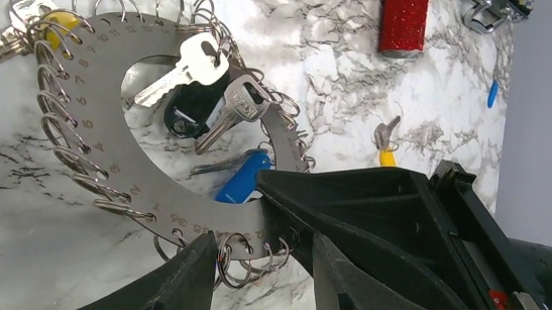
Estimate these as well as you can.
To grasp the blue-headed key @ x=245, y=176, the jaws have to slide left.
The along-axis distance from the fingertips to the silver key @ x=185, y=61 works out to 10 centimetres.
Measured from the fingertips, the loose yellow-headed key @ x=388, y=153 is 30 centimetres away.
